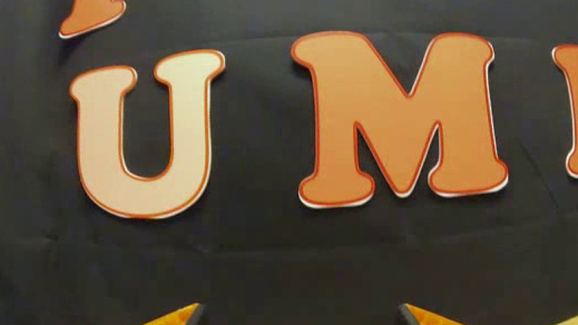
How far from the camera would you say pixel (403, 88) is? 52.8 cm
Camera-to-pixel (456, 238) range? 50.8 cm
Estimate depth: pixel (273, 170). 51.8 cm
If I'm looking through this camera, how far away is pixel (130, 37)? 54.1 cm
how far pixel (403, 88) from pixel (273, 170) 25.0 cm
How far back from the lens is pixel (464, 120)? 51.2 cm
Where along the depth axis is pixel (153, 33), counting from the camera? 53.9 cm
